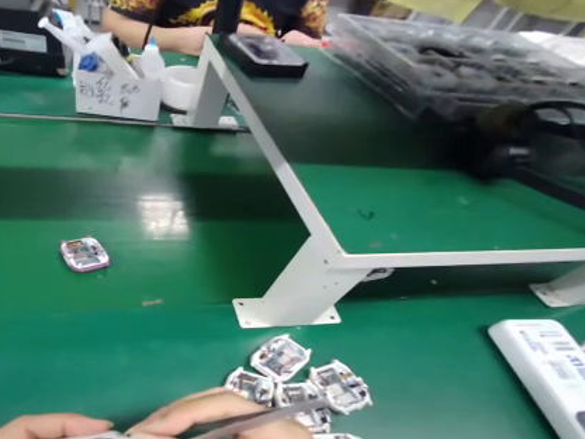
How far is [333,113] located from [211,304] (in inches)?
11.77

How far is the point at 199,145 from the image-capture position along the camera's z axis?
64.7 cm

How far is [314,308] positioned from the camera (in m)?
0.38

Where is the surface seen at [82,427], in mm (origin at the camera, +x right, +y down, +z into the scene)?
(-111, 148, 206)

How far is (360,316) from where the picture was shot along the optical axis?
17.90 inches

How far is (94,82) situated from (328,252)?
465mm

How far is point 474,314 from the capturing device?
0.50m

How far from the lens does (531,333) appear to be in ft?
1.50

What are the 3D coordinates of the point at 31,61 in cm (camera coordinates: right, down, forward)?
(-38.3, -30.7, 63.2)

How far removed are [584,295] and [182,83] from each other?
0.62 m

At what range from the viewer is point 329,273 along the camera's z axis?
326 millimetres

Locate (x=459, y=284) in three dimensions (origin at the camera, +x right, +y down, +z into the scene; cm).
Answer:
(18.2, 10.1, 54.2)

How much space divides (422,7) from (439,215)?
42.1cm

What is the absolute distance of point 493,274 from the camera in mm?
571

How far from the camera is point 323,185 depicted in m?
0.37

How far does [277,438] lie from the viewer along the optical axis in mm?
203

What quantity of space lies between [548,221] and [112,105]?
53.0 centimetres
